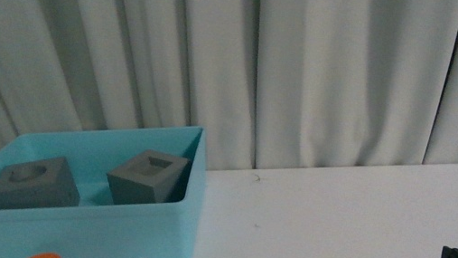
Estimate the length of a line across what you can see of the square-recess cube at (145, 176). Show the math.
Actual size ≈ 10.5 cm
Opposite edges: (108, 178), (180, 175)
Size in pixels = √((180 - 108)² + (178 - 175)²) = 72 px
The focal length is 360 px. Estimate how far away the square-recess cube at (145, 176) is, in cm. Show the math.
Distance from the camera = focal length × actual size / size in pixels = 360 × 10.5 / 72 = 52.5 cm
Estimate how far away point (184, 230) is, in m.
0.441
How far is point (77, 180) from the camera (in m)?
0.659
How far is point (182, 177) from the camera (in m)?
0.534
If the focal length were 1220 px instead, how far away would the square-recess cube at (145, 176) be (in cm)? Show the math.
Distance from the camera = focal length × actual size / size in pixels = 1220 × 10.5 / 72 = 177.9 cm
